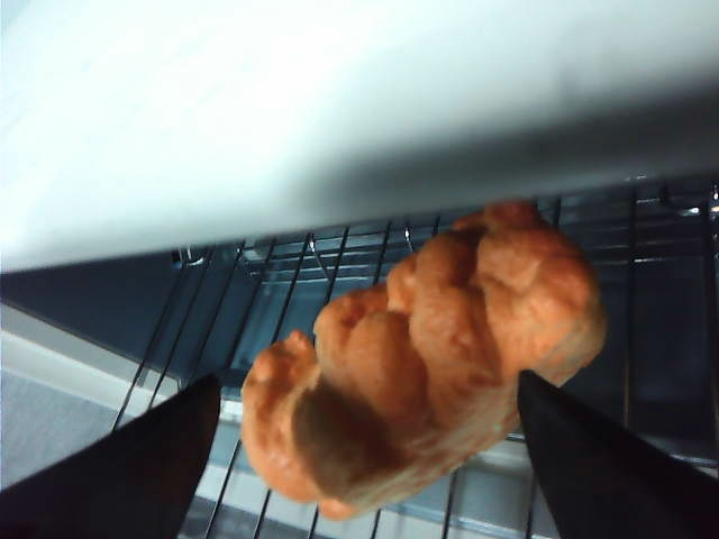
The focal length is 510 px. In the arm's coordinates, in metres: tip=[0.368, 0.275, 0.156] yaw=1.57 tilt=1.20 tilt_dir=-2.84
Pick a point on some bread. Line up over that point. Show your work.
Bread: pixel (427, 359)
Where the gripper would land: (372, 389)
Gap right in the image ≈ 0.015 m
Gap up in the image ≈ 0.004 m
Image right, in the arm's axes = (cos(yaw), sin(yaw)) = (cos(1.57), sin(1.57)) = (0.001, 1.000)
Image up, in the arm's axes = (-sin(yaw), cos(yaw)) = (-1.000, 0.001)
Move = gap right × image right + gap up × image up = 0.015 × (0.001, 1.000) + 0.004 × (-1.000, 0.001) = (-0.004, 0.015) m
Goal = tip + move = (0.368, 0.275) + (-0.004, 0.015) = (0.364, 0.290) m
Distance to move = √((-0.004)² + 0.015²) = 0.016 m
Lined up before moving (within 0.02 m)? 0.016 < 0.02, so yes
